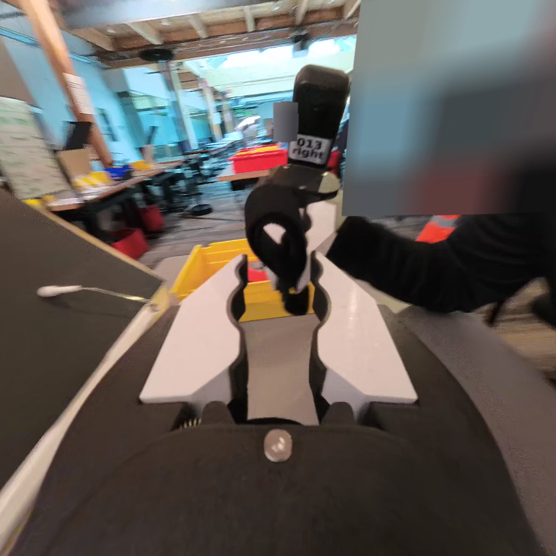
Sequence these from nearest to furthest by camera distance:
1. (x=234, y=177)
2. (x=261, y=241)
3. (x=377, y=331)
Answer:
(x=377, y=331) → (x=261, y=241) → (x=234, y=177)

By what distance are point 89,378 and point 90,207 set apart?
2306mm

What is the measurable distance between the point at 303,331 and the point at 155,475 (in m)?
0.420

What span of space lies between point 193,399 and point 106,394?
0.023m

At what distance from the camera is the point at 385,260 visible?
351 millimetres

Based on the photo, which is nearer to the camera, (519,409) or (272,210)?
(272,210)

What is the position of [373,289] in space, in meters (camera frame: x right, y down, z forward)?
(0.216, 0.027, 0.532)

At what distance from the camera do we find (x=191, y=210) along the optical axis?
12.255 ft

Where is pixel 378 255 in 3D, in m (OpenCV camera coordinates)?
(0.148, -0.032, 0.348)

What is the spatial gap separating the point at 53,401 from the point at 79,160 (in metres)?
2.738

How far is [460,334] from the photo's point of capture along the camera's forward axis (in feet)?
1.320

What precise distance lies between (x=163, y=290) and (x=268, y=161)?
161.5 centimetres

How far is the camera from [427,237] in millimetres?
1496

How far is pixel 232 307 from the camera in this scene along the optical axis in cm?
9.6

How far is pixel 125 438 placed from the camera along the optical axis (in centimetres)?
5.4

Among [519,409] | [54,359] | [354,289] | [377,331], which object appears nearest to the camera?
[377,331]

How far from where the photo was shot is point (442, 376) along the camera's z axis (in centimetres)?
6.6

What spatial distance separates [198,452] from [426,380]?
60mm

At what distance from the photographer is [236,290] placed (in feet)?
0.332

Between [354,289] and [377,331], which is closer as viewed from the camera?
[377,331]

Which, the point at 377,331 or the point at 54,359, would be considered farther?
the point at 54,359

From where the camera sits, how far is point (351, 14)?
4.910 meters

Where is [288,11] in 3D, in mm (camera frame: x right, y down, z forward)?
(231, -5597, 5035)
